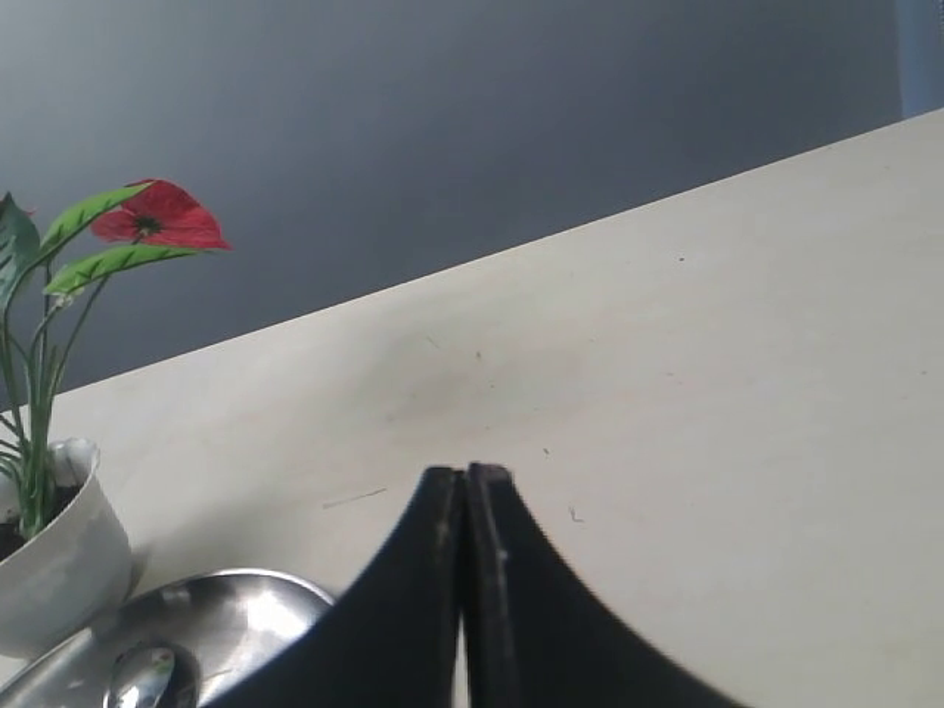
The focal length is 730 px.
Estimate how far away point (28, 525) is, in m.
0.43
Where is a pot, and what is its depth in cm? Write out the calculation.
Position in the image: (70, 574)
Opposite edges: (66, 440), (66, 637)
Apparent span = 637 - 440 = 197 px
Physical span ≈ 11.8 cm
Distance from the camera = focal length · physical span / apparent span = 730 · 11.8 / 197 = 43.7 cm
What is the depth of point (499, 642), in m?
0.07
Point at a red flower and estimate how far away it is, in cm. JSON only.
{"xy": [162, 214], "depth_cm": 58.3}
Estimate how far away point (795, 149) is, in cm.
97.6
